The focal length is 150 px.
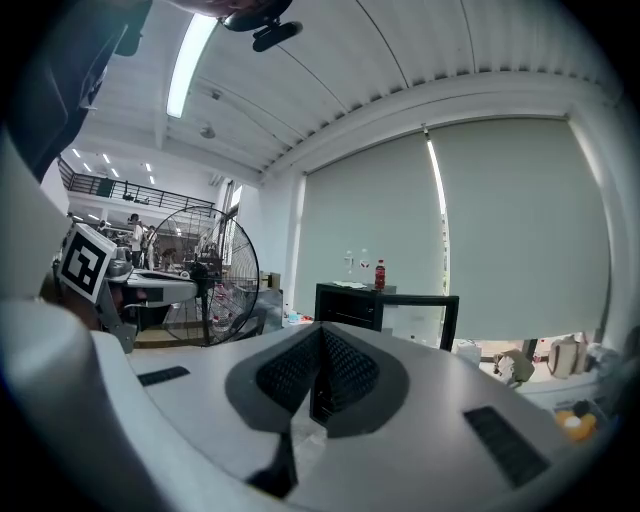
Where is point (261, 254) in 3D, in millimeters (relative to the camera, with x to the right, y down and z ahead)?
(-1094, 51, 2592)

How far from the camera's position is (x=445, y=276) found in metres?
1.052

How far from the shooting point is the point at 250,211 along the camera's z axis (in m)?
3.175

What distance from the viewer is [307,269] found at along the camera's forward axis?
2105 mm

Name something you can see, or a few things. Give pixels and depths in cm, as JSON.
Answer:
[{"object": "red soda bottle", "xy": [380, 273], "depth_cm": 90.2}]

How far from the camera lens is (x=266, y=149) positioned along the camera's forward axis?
7.347 ft

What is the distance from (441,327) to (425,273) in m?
0.702

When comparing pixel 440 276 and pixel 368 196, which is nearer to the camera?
pixel 440 276

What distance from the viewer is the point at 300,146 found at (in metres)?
2.083

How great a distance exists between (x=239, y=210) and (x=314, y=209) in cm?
275.7

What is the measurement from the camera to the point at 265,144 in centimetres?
211.4

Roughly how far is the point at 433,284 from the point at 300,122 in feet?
8.157

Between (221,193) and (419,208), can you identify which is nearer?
(419,208)

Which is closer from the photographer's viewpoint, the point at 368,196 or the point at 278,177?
the point at 368,196

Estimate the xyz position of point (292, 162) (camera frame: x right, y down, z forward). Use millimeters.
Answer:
(-501, -1486, 2280)

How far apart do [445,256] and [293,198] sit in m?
2.068

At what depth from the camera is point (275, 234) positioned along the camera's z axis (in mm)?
2350

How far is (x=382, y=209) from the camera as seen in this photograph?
1.485 m
